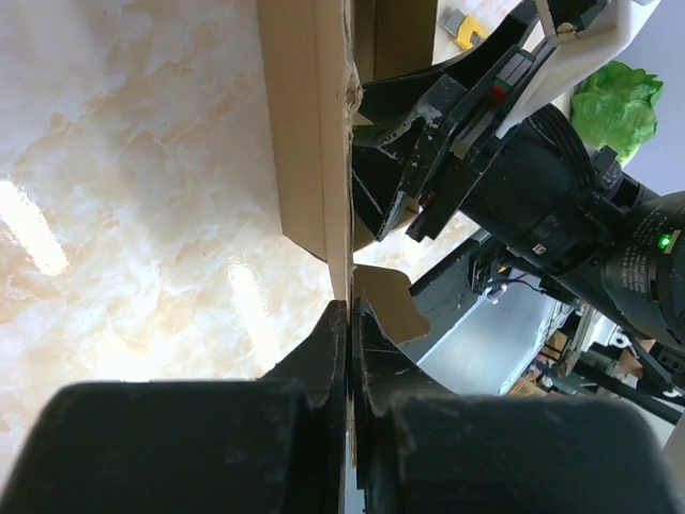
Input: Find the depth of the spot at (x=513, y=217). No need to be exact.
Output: 19 centimeters.
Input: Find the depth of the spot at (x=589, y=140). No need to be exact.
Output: 60 centimeters.
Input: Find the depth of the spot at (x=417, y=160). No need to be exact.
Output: 18 centimeters.
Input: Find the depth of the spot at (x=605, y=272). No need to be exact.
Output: 17 centimeters.
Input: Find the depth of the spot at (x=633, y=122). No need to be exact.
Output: 55 centimeters.
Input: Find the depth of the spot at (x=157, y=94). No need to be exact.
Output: 20 centimeters.
